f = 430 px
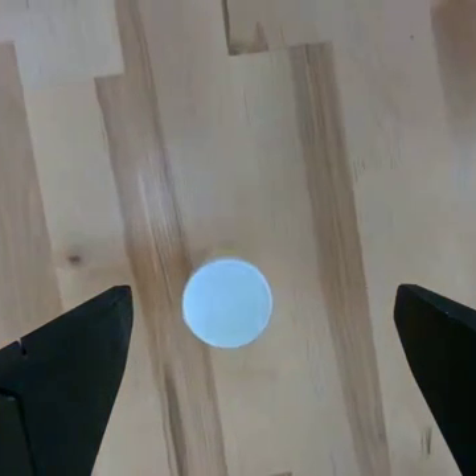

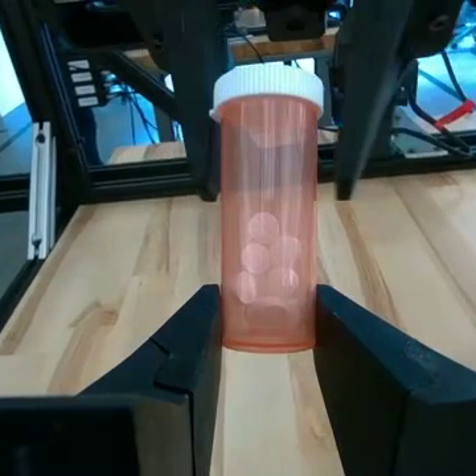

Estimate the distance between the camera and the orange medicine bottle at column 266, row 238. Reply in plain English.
Looks like 9.2 cm.

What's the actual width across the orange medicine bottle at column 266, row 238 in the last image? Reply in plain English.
Just about 2.1 cm.

